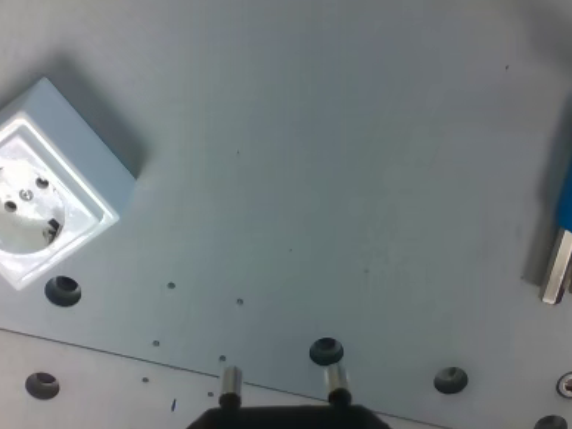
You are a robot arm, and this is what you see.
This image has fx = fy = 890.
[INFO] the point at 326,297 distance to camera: 0.457m.
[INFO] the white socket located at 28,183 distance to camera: 0.392m.
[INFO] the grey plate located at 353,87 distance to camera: 0.412m.
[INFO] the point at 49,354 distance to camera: 0.466m.
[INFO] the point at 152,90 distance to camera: 0.410m.
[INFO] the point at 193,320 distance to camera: 0.460m.
